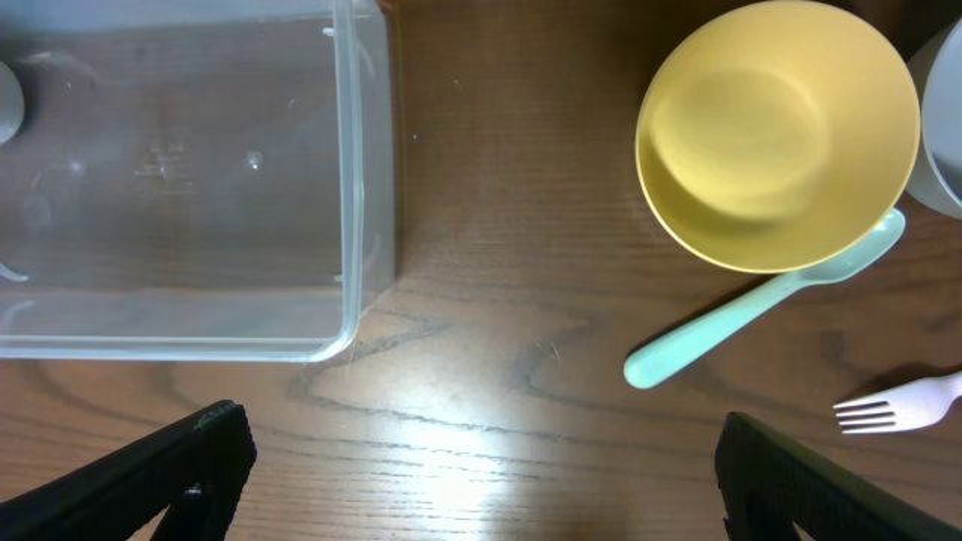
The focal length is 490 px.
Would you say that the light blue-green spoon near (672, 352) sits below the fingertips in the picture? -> No
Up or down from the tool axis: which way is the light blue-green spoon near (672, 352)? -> down
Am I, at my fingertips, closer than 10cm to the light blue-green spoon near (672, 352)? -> No
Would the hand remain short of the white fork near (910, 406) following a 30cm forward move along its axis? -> No
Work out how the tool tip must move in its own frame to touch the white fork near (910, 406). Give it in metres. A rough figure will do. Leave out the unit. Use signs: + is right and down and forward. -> +0.23, +0.10, +0.13
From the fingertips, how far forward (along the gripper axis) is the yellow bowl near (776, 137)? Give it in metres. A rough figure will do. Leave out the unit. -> 0.19
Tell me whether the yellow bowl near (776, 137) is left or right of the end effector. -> right
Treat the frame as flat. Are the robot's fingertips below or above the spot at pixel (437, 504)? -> Above
